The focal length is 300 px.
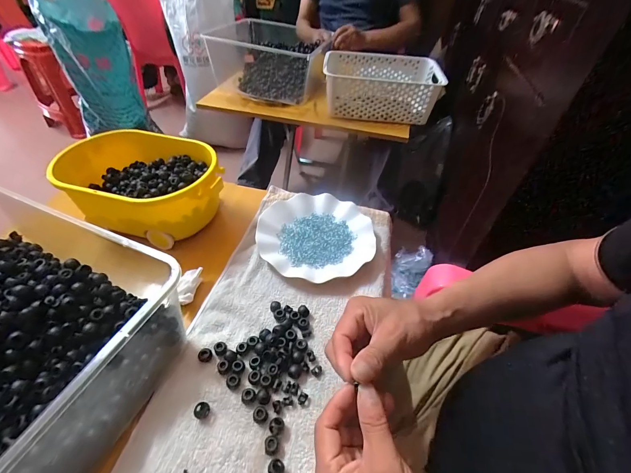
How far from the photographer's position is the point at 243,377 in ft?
1.109

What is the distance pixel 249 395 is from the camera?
0.321 m

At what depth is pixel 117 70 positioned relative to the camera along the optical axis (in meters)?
1.194

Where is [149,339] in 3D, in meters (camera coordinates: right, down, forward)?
(-0.177, 0.109, 0.316)

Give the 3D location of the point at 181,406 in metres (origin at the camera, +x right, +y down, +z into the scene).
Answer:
(-0.142, 0.180, 0.314)

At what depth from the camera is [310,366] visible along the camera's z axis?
0.350 meters

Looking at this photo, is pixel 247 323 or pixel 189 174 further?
pixel 189 174

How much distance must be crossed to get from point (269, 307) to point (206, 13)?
4.197ft

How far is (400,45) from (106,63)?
1.223 metres

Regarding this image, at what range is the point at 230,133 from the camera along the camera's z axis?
163.9cm

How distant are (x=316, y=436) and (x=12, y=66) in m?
2.875

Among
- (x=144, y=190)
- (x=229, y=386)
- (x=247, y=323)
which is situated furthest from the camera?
(x=144, y=190)

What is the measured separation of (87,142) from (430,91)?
28.32 inches

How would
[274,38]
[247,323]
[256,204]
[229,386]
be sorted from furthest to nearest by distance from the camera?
1. [274,38]
2. [256,204]
3. [247,323]
4. [229,386]

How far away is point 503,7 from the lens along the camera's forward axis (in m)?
1.184

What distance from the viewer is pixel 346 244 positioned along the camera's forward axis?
0.476 m

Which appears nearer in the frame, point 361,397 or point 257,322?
point 361,397

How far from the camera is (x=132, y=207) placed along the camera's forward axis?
1.315ft

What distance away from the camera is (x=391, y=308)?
0.305 m

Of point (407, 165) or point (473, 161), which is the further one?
point (407, 165)

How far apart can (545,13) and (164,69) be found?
2.111 metres

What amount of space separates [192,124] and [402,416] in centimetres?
160.5

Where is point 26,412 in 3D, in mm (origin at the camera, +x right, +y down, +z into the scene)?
(-265, 161, 272)
